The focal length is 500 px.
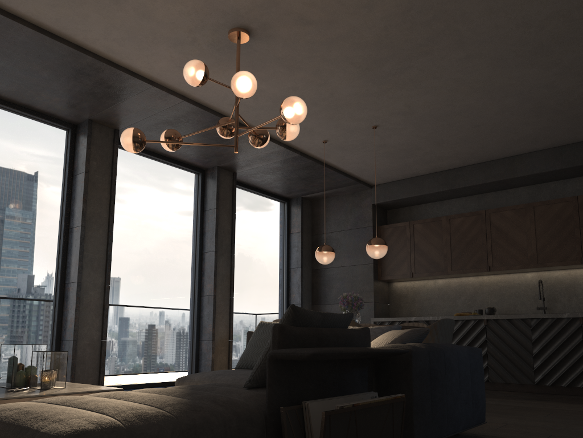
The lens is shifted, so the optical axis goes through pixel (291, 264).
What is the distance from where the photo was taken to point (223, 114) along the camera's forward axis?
5.51 m

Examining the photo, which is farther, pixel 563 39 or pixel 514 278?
pixel 514 278

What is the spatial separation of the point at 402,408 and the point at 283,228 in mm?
6316

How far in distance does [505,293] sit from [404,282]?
5.07 feet

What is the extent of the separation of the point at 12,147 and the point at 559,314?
20.9 ft

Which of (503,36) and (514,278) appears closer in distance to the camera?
(503,36)

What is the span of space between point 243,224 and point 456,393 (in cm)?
523

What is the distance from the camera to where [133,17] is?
152 inches

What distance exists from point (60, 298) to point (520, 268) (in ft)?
18.4

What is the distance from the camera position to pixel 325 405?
2.15m

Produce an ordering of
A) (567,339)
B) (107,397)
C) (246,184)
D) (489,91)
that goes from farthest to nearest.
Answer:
1. (246,184)
2. (567,339)
3. (489,91)
4. (107,397)

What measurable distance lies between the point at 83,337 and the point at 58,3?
3155 millimetres

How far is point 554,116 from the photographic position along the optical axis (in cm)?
550

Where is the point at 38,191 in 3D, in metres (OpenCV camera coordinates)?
(-2.68, -0.78, 5.33)

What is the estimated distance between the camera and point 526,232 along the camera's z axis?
21.6ft

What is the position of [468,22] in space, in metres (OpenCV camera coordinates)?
(1.37, -1.88, 3.90)

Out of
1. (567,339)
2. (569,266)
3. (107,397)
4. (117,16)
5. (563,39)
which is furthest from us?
(569,266)

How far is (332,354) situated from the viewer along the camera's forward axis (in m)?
2.09

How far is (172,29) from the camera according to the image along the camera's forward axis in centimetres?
401

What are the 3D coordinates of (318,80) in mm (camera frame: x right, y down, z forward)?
(257, -1753, 4785)

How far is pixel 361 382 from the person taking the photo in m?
2.63

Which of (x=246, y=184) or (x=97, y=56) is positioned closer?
(x=97, y=56)

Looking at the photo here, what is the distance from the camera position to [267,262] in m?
8.11
